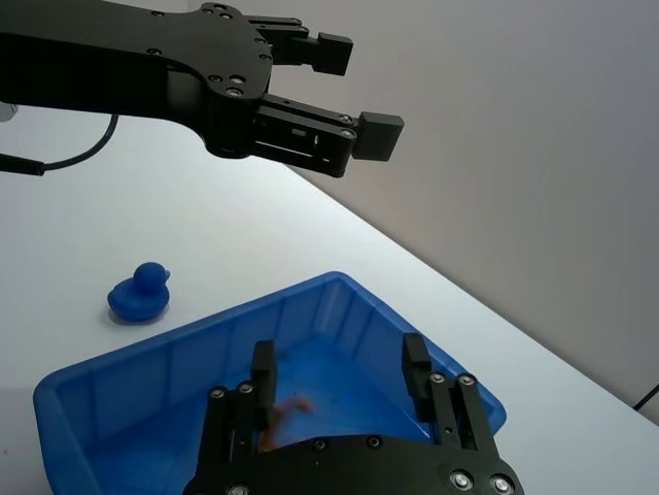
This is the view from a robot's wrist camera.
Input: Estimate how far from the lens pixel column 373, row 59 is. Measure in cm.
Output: Roughly 56.5 cm
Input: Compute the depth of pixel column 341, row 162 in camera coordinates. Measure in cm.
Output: Roughly 15.7 cm
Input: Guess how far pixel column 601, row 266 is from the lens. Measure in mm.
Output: Roughly 426 mm
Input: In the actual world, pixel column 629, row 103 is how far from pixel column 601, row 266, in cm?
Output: Roughly 16.3 cm
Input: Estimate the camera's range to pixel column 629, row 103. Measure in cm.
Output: Roughly 38.2 cm
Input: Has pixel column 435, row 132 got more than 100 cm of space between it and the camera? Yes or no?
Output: No
